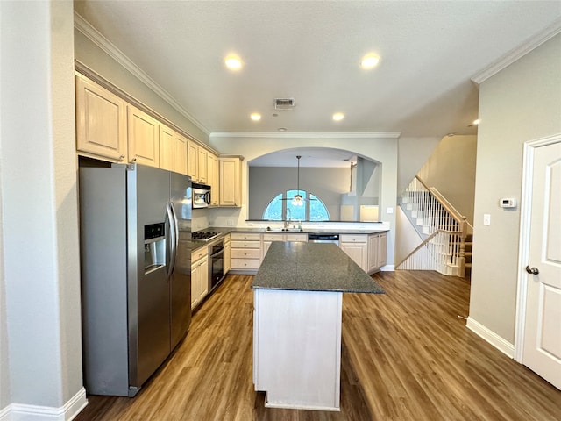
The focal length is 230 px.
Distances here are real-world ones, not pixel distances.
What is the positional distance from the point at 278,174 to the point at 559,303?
8221 mm

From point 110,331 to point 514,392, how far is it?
315 cm

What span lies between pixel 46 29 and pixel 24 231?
48.8 inches

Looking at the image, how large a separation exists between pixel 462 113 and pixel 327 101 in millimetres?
2266

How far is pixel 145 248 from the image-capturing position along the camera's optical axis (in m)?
1.83

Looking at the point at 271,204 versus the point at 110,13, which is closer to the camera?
the point at 110,13

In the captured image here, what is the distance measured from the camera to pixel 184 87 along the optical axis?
2895mm

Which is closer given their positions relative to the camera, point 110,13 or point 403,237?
point 110,13

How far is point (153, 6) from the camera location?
169 cm

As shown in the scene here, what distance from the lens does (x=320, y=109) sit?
354cm

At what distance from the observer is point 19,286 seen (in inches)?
57.1

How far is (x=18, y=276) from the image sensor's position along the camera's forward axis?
1.45 m

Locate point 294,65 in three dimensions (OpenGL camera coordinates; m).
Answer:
(0.15, 1.50, -2.39)

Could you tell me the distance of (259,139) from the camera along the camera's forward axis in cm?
488

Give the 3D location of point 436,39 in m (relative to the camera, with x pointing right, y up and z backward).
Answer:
(1.36, 1.49, -2.00)

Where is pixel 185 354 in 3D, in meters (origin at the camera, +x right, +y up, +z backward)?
(-0.91, -1.38, -2.21)

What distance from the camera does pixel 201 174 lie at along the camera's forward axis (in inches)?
148

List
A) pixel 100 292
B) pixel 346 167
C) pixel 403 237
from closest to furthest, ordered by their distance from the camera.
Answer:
pixel 100 292 < pixel 403 237 < pixel 346 167

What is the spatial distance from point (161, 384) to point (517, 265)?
3338 mm

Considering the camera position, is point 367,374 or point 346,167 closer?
point 367,374

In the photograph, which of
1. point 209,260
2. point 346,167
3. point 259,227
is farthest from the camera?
point 346,167

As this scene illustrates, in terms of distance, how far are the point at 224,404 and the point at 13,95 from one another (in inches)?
96.4

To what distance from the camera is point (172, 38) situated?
2002 millimetres
